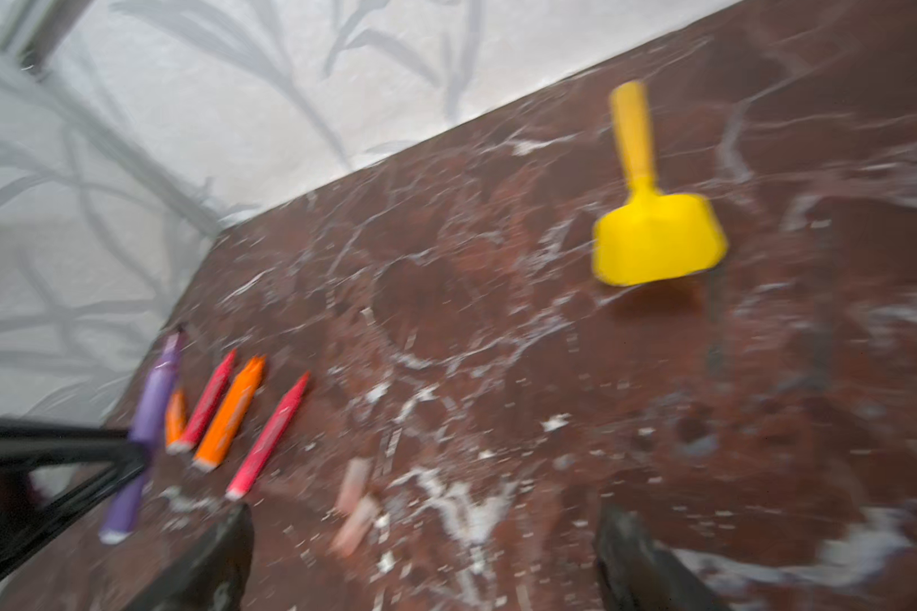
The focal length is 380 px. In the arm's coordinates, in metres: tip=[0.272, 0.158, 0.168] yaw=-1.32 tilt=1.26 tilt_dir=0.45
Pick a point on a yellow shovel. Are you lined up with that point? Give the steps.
Yellow shovel: pixel (661, 236)
Where the gripper would land, going straight down: (579, 596)
Gap right in the picture ≈ 0.112 m
Gap up in the picture ≈ 0.182 m
Picture right, in the arm's axes = (cos(yaw), sin(yaw)) = (cos(-1.32), sin(-1.32)) = (0.248, -0.969)
Picture up, in the arm's axes = (-sin(yaw), cos(yaw)) = (0.969, 0.248)
Move = gap right · picture right + gap up · picture up = 0.112 · (0.248, -0.969) + 0.182 · (0.969, 0.248) = (0.204, -0.063) m
Goal = tip + move = (0.272, 0.158) + (0.204, -0.063) = (0.476, 0.095) m
Length of the move = √(0.204² + (-0.063)²) = 0.214 m
Lined up (within 0.02 m)? 0.214 ≥ 0.02, so no
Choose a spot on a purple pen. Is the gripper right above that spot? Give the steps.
Purple pen: pixel (148, 422)
Where the gripper would land, going straight down: (579, 596)
Gap right in the picture ≈ -0.189 m
Gap up in the picture ≈ 0.076 m
Picture right, in the arm's axes = (cos(yaw), sin(yaw)) = (cos(-1.32), sin(-1.32)) = (0.248, -0.969)
Picture up, in the arm's axes = (-sin(yaw), cos(yaw)) = (0.969, 0.248)
Move = gap right · picture right + gap up · picture up = -0.189 · (0.248, -0.969) + 0.076 · (0.969, 0.248) = (0.027, 0.202) m
Goal = tip + move = (0.272, 0.158) + (0.027, 0.202) = (0.299, 0.360) m
Length of the move = √(0.027² + 0.202²) = 0.204 m
Lined up (within 0.02 m)? 0.204 ≥ 0.02, so no
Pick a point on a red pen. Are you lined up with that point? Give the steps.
Red pen: pixel (254, 463)
Where the gripper would land, going straight down: (579, 596)
Gap right in the picture ≈ -0.266 m
Gap up in the picture ≈ 0.111 m
Picture right, in the arm's axes = (cos(yaw), sin(yaw)) = (cos(-1.32), sin(-1.32)) = (0.248, -0.969)
Picture up, in the arm's axes = (-sin(yaw), cos(yaw)) = (0.969, 0.248)
Move = gap right · picture right + gap up · picture up = -0.266 · (0.248, -0.969) + 0.111 · (0.969, 0.248) = (0.042, 0.285) m
Goal = tip + move = (0.272, 0.158) + (0.042, 0.285) = (0.314, 0.443) m
Length of the move = √(0.042² + 0.285²) = 0.288 m
Lined up (within 0.02 m)? 0.288 ≥ 0.02, so no
